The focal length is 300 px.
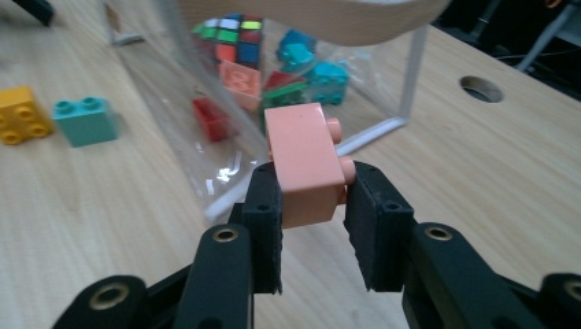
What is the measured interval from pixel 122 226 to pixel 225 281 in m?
0.163

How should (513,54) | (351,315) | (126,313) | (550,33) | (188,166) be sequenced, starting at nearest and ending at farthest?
1. (126,313)
2. (351,315)
3. (188,166)
4. (550,33)
5. (513,54)

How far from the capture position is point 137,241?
0.182 metres

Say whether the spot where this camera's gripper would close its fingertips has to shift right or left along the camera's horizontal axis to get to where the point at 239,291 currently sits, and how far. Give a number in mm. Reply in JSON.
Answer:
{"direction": "left", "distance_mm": 18}

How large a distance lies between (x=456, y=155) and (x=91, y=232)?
287mm

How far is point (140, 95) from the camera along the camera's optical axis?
0.266 meters

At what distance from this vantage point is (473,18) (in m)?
1.911

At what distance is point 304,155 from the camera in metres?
0.095

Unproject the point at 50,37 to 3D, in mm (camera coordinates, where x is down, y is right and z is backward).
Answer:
(-133, -249, -307)

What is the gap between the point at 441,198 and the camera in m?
0.231

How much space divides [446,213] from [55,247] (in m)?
0.261

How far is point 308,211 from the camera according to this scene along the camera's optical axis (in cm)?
9.8

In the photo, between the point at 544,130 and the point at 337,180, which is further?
the point at 544,130

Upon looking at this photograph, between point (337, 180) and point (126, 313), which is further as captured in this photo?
point (337, 180)

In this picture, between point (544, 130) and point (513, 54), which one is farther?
point (513, 54)

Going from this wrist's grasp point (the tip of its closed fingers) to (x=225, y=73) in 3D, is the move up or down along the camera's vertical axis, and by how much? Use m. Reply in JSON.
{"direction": "up", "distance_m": 0.082}

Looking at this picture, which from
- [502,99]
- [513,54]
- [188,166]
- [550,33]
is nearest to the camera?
[188,166]

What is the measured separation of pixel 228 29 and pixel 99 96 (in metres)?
0.128

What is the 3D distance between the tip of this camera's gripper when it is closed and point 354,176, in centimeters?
2.2

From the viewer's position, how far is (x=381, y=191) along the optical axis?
8.3 cm

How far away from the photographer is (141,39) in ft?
1.051

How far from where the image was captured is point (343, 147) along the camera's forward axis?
0.246 m

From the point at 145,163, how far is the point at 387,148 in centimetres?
19.5

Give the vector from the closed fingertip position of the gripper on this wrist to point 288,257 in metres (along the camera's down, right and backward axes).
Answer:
(0.049, -0.010, -0.074)

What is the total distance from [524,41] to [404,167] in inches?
82.20

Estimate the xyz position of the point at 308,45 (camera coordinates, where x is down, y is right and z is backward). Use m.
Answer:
(-0.121, 0.020, -0.300)

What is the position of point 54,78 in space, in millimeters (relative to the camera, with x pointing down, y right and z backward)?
(-79, -213, -267)
